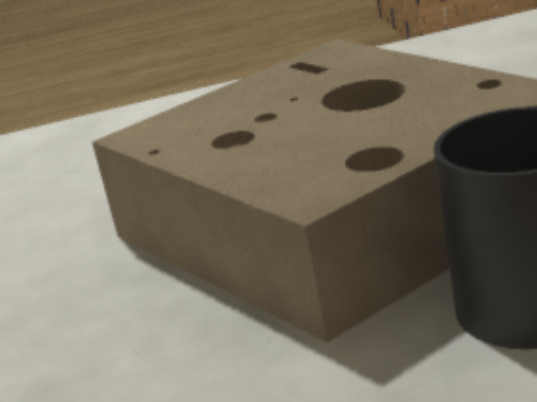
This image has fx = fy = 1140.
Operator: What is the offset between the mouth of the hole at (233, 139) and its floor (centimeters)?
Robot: 0.7
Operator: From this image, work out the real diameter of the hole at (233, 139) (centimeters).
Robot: 2.6
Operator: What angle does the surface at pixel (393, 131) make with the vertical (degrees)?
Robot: 90
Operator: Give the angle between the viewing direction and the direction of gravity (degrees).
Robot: 66
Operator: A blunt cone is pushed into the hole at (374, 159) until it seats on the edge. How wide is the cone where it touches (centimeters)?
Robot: 3.2
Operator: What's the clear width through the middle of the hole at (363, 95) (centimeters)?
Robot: 5.2
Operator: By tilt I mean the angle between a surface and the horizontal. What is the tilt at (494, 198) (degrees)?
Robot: 90
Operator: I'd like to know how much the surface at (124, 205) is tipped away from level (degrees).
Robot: 90
